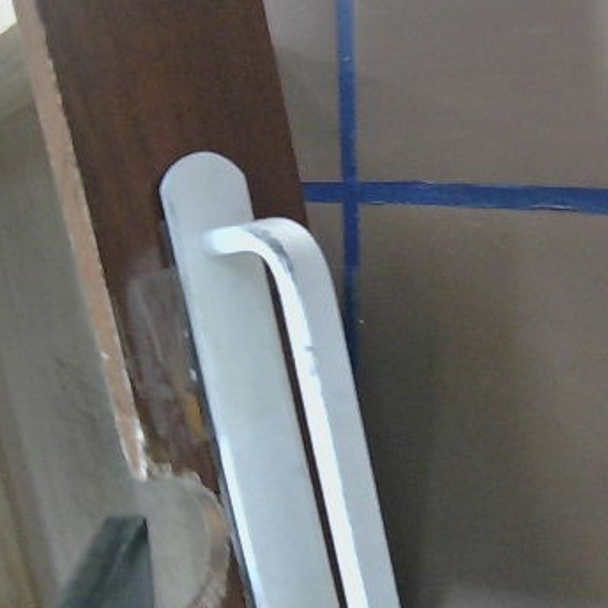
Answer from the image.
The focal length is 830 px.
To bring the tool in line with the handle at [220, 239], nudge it left.
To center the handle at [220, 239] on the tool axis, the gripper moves 0.044 meters to the left and 0.049 meters up.
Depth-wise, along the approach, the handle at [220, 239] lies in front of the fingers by 0.067 meters.
